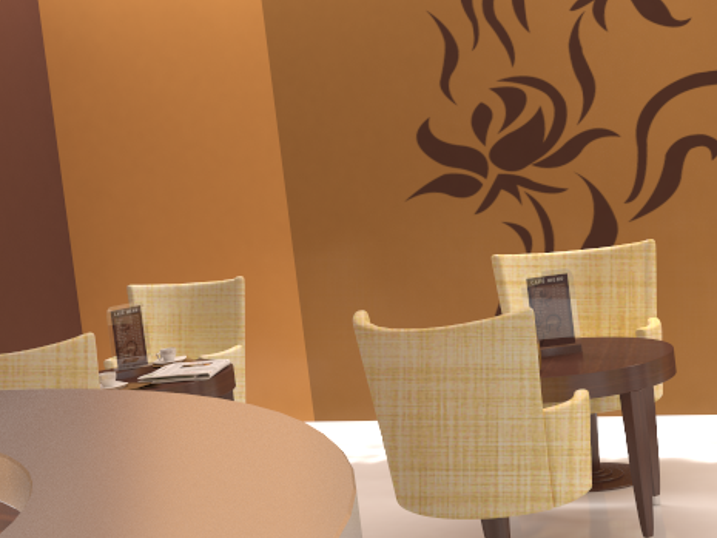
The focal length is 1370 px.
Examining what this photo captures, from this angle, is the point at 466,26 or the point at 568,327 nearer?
the point at 568,327

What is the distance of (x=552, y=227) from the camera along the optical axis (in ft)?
22.9

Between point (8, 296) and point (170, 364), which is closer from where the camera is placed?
point (170, 364)

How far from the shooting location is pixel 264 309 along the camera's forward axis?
7.72 meters

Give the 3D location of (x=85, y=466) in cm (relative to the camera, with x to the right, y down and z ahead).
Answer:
(-47, 34, 234)

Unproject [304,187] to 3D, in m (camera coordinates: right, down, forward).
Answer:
(-0.30, -0.45, 7.52)

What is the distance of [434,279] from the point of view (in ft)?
23.9

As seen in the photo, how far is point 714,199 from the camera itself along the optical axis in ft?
21.8

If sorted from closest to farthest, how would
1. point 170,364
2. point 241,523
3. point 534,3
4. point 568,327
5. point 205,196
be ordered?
point 241,523, point 568,327, point 170,364, point 534,3, point 205,196

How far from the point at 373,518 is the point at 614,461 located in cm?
125

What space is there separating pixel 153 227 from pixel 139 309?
1.79 metres

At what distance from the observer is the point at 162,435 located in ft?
8.32

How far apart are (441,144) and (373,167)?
1.32 ft

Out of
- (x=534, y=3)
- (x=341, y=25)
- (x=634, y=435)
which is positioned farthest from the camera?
(x=341, y=25)

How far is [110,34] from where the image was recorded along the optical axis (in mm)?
7914

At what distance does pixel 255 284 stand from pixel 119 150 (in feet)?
3.85

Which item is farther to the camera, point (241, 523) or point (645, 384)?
point (645, 384)

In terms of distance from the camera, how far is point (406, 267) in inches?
289

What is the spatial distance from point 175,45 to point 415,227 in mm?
1775

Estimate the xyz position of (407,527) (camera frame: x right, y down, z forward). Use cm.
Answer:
(20, 107, 574)

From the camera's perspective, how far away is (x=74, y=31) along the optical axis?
801cm

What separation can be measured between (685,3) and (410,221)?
1757 millimetres

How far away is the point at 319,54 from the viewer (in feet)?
24.2
